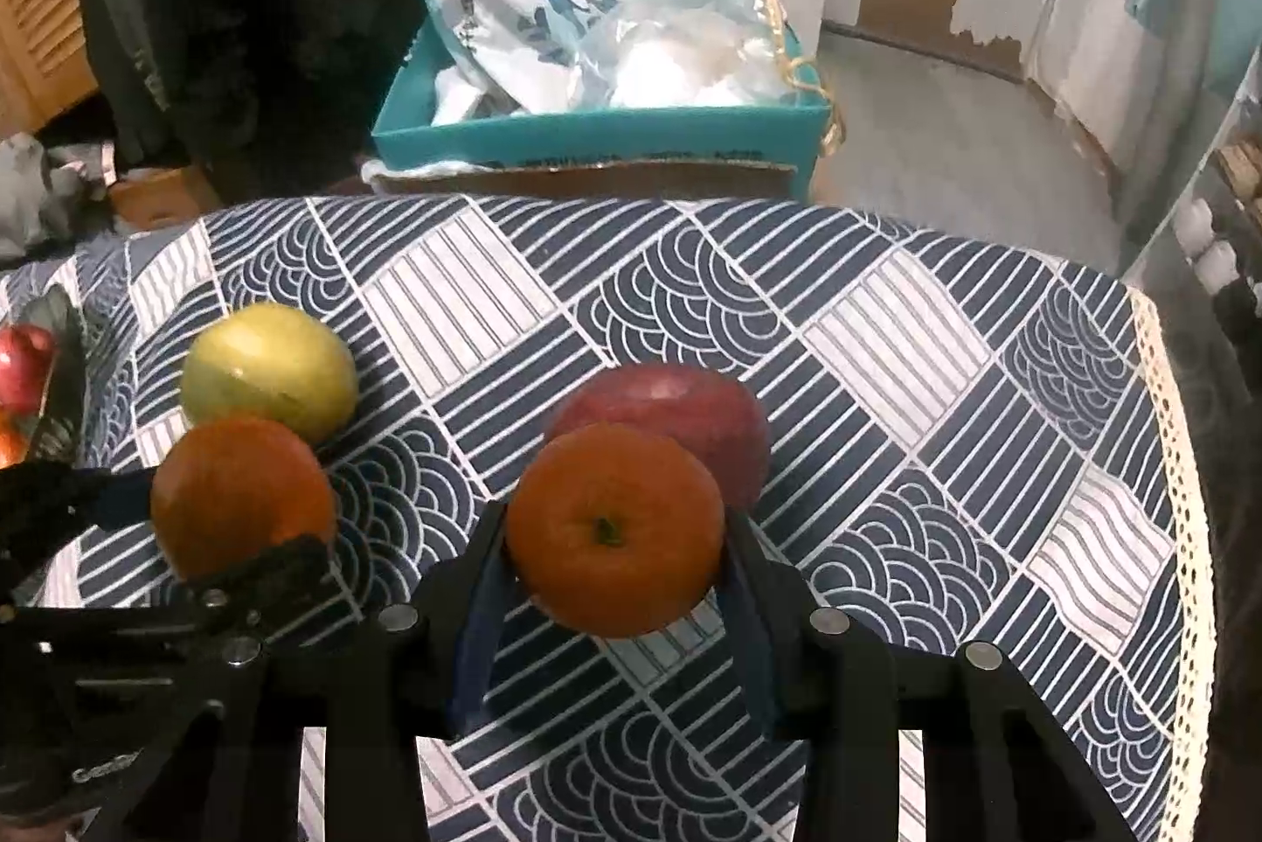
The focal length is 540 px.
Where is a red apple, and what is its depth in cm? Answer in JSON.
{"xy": [679, 413], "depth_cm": 15.2}
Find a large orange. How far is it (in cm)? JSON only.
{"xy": [242, 496], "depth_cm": 13.4}
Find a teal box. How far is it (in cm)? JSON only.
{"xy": [592, 146], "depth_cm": 36.8}
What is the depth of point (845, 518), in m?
0.20
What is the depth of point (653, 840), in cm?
13.8
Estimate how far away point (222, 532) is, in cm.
12.9
